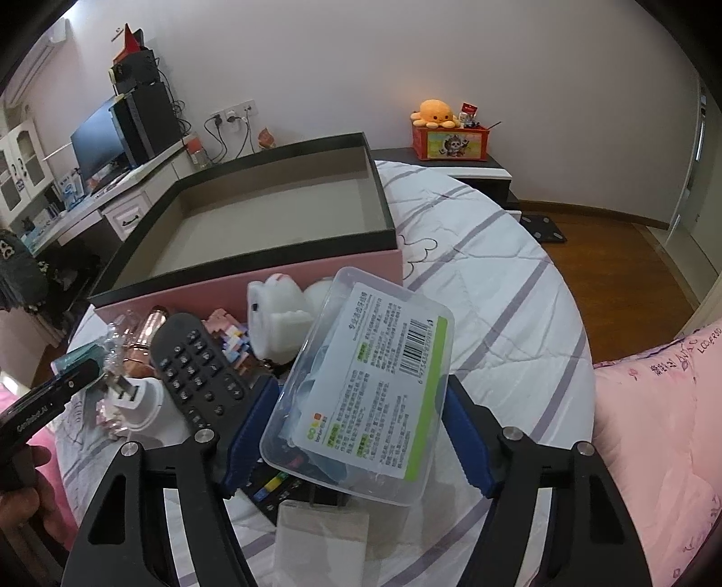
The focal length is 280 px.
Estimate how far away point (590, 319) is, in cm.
91.3
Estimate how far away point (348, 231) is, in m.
0.251
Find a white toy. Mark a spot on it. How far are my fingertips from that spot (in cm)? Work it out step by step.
Where the fingertips would meet: at (358, 386), depth: about 12.9 cm
White toy: at (280, 316), depth: about 13.4 cm
Ahead = object depth - fingertip depth = 13.4 - 12.9 = 0.5 cm
Right of the fingertips: about -3.8 cm
Down from the fingertips: about -3.3 cm
Distance = sqrt(ahead^2 + right^2 + down^2) = sqrt(0.5^2 + (-3.8)^2 + (-3.3)^2) = 5.1 cm
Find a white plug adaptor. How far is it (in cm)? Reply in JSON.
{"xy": [140, 402], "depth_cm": 11.1}
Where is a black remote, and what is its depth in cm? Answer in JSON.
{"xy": [199, 366], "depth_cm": 14.2}
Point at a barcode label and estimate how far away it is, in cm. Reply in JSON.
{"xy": [361, 384], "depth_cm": 10.0}
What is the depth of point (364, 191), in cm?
29.7
